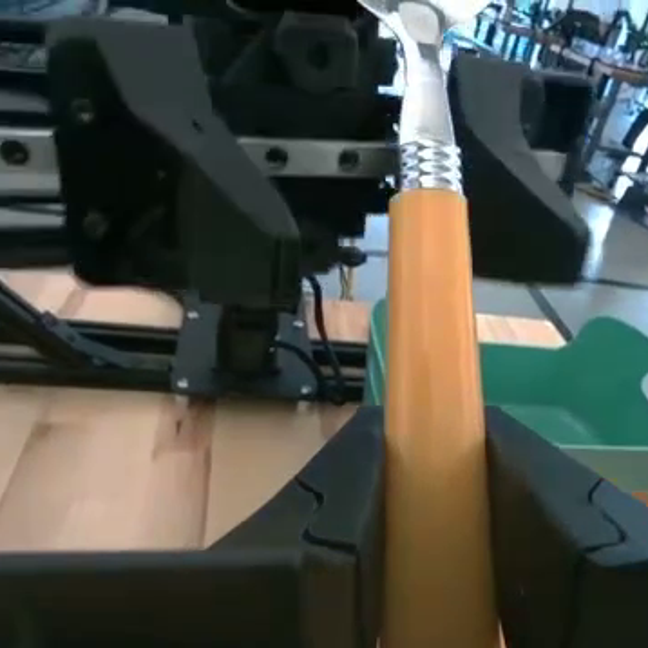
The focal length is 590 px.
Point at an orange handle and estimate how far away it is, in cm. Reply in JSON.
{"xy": [440, 616], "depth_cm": 8.1}
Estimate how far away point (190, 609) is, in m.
0.035
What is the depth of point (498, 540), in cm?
8.8
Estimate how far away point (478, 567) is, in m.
0.083
